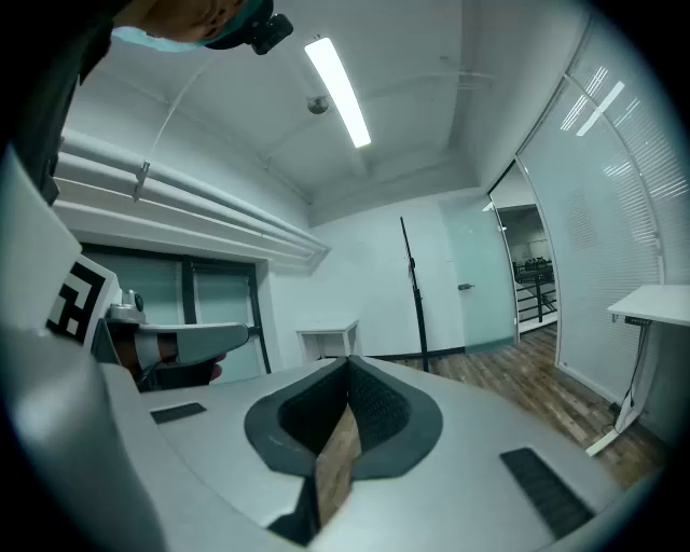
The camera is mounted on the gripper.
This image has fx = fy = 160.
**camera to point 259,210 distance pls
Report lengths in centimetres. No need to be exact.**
It's roughly 135 centimetres from the lens.

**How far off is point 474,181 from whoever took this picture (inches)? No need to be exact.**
Estimated at 81 inches.

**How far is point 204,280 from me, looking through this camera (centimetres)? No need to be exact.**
I'd say 146 centimetres.

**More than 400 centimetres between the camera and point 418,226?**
no

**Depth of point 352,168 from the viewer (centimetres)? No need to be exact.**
About 252 centimetres.

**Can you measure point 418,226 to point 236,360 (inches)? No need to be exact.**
Roughly 122 inches in a straight line.

